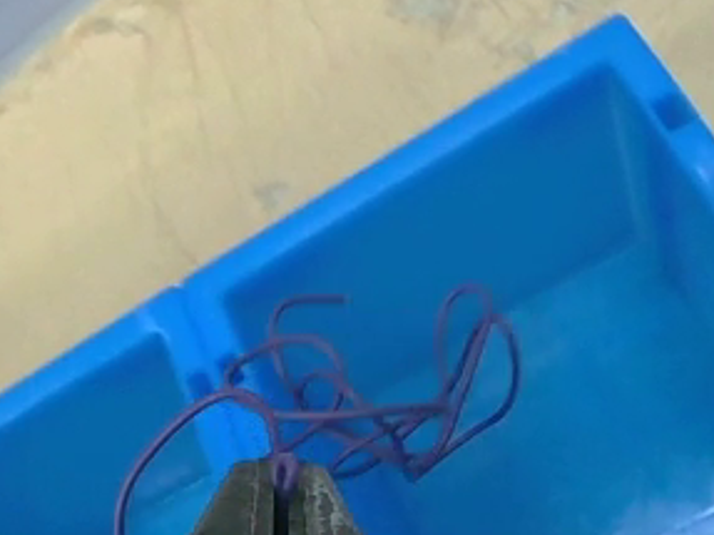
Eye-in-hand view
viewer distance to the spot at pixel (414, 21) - 18.0 inches
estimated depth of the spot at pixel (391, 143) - 17.1 inches
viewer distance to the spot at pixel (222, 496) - 4.8 inches
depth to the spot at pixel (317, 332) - 13.1 inches
